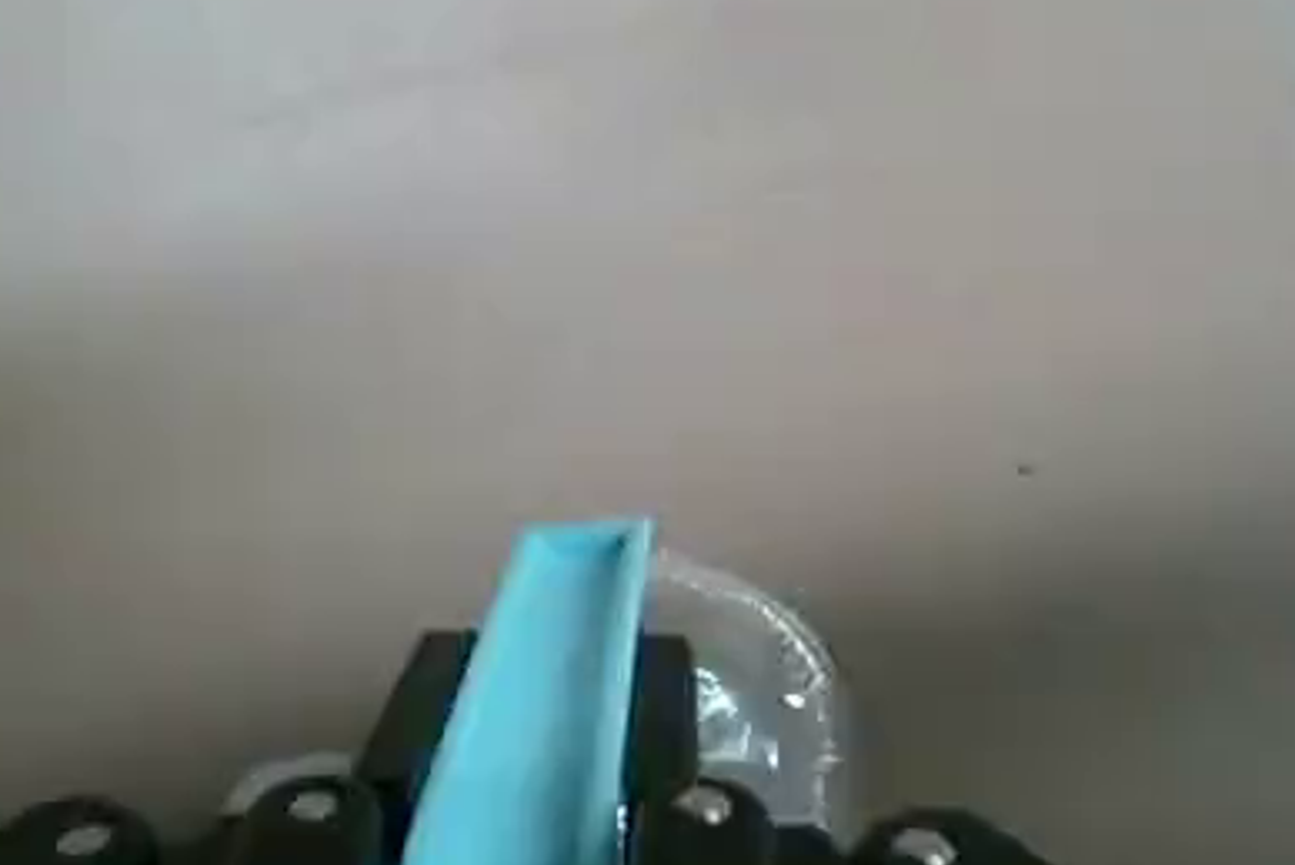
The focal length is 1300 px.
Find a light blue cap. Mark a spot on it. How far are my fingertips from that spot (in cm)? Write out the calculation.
Where the fingertips would meet: at (554, 706), depth ≈ 15.6 cm
Light blue cap: at (539, 789), depth ≈ 11.6 cm
Forward = object depth - fingertip depth = 11.6 - 15.6 = -4.0 cm
Right of the fingertips ≈ 0.1 cm
Down from the fingertips ≈ -0.6 cm
Straight-line distance = sqrt(forward^2 + right^2 + down^2) = sqrt((-4.0)^2 + 0.1^2 + (-0.6)^2) = 4.0 cm
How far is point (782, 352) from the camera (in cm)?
45.3
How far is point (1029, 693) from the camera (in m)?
0.439
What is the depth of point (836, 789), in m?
0.440
